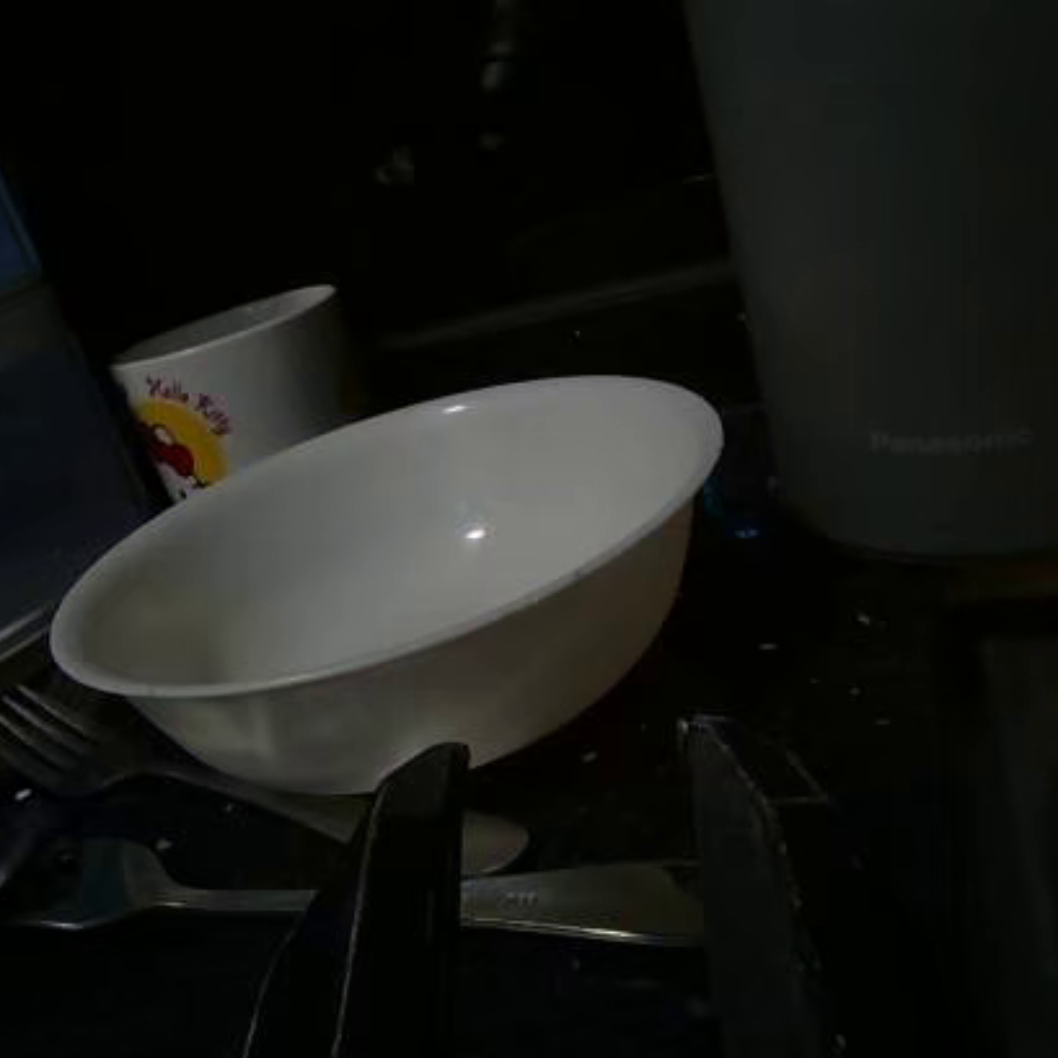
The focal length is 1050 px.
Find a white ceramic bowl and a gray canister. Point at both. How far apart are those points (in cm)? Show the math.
White ceramic bowl: at (448, 570), depth ≈ 30.5 cm
Gray canister: at (994, 205), depth ≈ 21.1 cm
Difference in the image plane ≈ 13.5 cm
Depth difference = 30.5 - 21.1 = 9.4 cm
Total distance = sqrt(difference in the image plane^2 + depth difference^2) = sqrt(13.5^2 + 9.4^2) = 16.5 cm
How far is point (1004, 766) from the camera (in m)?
0.236
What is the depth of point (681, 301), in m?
0.367
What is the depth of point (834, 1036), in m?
0.066
